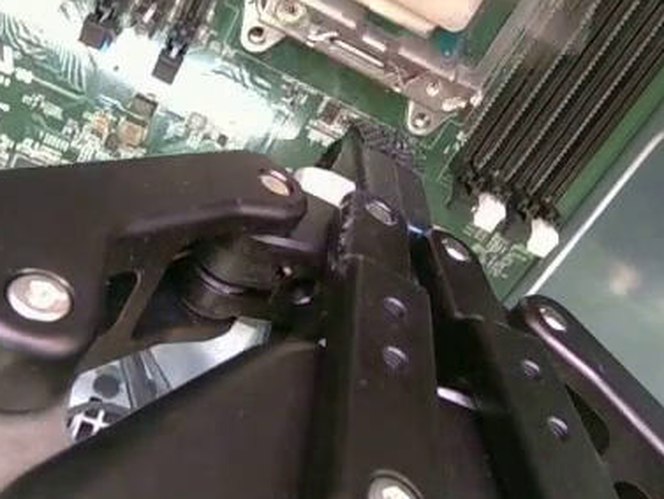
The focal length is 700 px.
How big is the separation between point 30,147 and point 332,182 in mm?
123

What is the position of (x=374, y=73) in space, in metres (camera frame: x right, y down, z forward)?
(0.012, -0.051, 0.199)

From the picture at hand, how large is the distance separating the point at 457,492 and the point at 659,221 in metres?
0.149

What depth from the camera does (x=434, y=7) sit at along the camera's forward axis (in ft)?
0.613

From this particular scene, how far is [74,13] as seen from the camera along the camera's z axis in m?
0.191

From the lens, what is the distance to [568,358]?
0.369 ft

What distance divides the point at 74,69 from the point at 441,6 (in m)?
0.106

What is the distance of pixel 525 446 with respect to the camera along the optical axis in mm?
81

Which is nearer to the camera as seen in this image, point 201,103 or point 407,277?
point 407,277

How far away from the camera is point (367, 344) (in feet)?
0.270

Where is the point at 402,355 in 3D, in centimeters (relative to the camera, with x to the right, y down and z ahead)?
(0.8, 1.3, 8.5)

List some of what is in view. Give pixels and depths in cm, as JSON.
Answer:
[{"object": "cpu cover", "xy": [346, 52], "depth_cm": 19.6}]

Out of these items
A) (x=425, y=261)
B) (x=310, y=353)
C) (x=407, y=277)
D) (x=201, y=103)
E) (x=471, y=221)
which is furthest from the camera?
(x=471, y=221)

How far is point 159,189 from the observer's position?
0.315ft

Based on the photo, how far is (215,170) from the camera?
0.108 m

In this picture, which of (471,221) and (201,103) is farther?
(471,221)

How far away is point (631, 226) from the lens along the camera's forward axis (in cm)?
20.9

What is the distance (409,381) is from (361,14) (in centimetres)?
13.5
